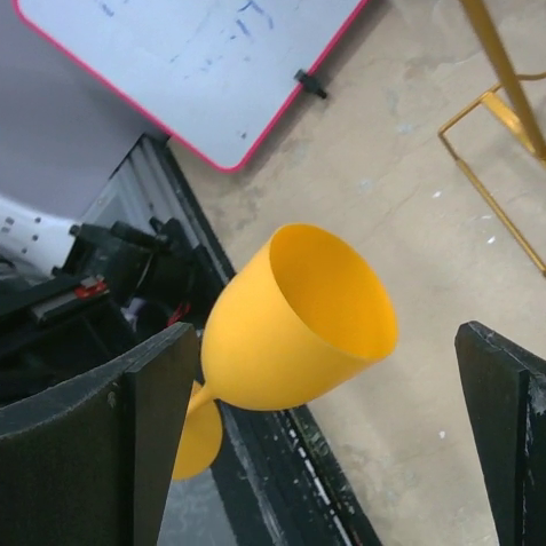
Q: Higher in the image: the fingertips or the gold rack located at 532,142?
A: the gold rack located at 532,142
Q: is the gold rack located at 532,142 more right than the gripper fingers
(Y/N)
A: Y
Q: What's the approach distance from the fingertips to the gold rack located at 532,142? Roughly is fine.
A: 21 centimeters
